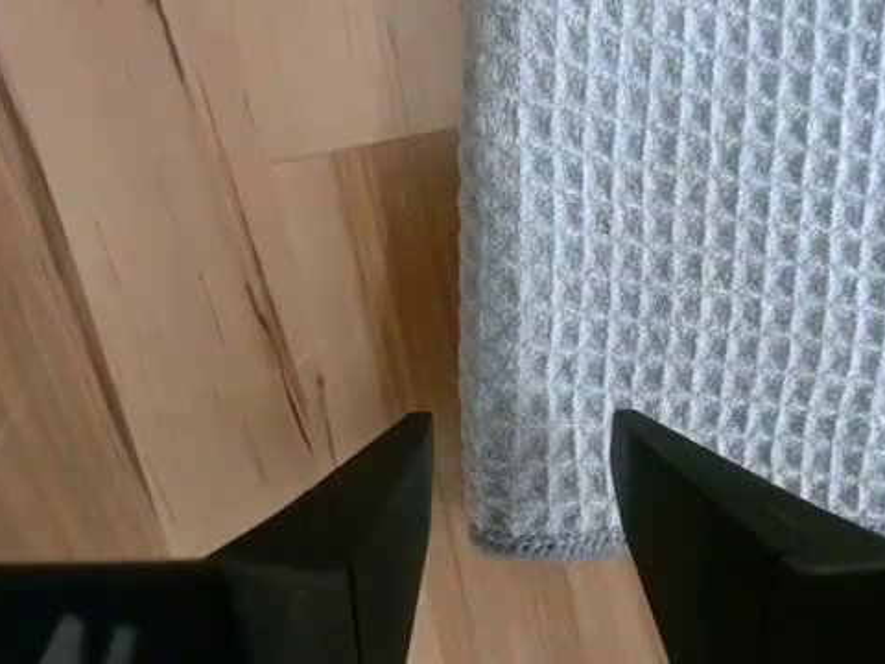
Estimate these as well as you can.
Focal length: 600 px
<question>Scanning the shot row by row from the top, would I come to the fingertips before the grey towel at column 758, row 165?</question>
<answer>no</answer>
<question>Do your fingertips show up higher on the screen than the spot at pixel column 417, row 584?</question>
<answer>yes</answer>
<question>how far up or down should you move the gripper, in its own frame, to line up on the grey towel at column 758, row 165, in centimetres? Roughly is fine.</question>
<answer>up: 5 centimetres</answer>
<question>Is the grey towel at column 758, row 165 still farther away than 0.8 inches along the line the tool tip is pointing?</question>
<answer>yes</answer>
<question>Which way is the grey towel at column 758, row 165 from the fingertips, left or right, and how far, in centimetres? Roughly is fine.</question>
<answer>right: 5 centimetres</answer>
